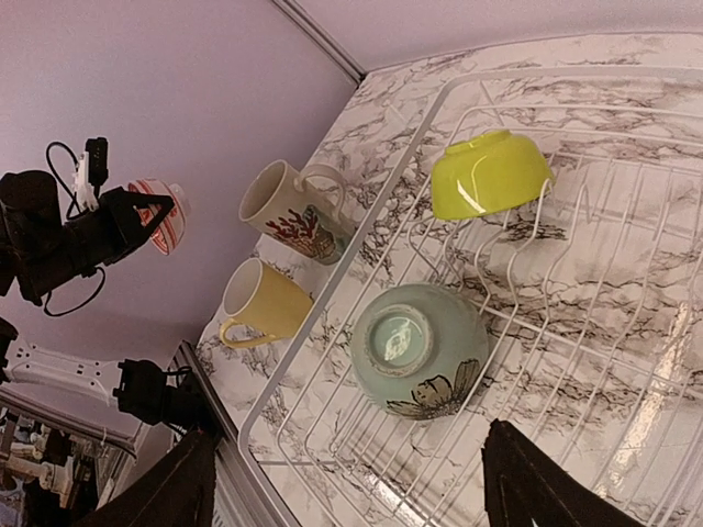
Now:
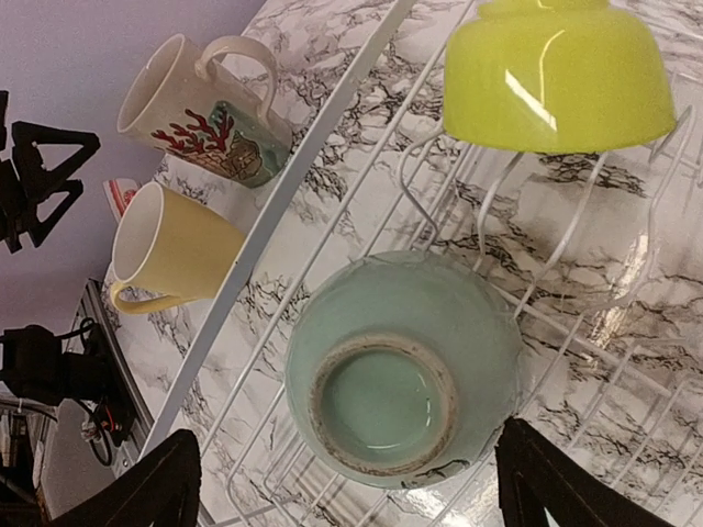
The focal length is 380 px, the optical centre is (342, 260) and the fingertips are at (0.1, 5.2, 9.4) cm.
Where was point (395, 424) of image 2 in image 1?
[404, 347]
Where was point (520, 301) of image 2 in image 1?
[482, 304]
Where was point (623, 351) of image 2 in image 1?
[554, 331]
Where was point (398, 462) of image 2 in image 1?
[406, 366]
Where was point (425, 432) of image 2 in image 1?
[418, 348]
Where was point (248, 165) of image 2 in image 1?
[326, 248]
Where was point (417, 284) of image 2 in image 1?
[416, 288]
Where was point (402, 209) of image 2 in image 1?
[422, 268]
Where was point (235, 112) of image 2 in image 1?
[318, 212]
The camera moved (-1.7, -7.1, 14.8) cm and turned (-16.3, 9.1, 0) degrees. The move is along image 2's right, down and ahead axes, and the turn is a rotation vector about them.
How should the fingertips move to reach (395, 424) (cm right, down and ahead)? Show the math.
In image 1: (404, 347)
Lens distortion: small
Without the rotation = (404, 347) rotated by (16.3, -9.1, 0) degrees = (342, 237)
Shift in y = 237 - 424 = -187 px
Pixels from centre = 237 - 260 = -23 px
Depth = (focal length * move down - pixels from centre * move ahead) / shift = (380 * (-7.1) - (-23) * 14.8) / (-187) = (-2698 - (-340.4)) / (-187) = -2357.6 / (-187) = 12.6 cm
Right of the camera ~ 1.9 cm
Down from the camera ~ 5.8 cm
From the fingertips = (right, down, depth) - fingertips = (1.9, 5.8, 12.6) - (0.1, 5.2, 9.4) = (1.8, 0.6, 3.2) cm
Is that point where the fingertips would close? no
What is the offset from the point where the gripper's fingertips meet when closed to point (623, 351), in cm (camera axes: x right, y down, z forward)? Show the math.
In image 1: (554, 331)
Lens distortion: too large to triangulate
Estimated depth ~ 15.3 cm
Right of the camera ~ 14.4 cm
Down from the camera ~ 4.7 cm
From the fingertips = (right, down, depth) - fingertips = (14.4, 4.7, 15.3) - (0.1, 5.2, 9.4) = (14.3, -0.5, 5.9) cm
Is that point where the fingertips would close? no
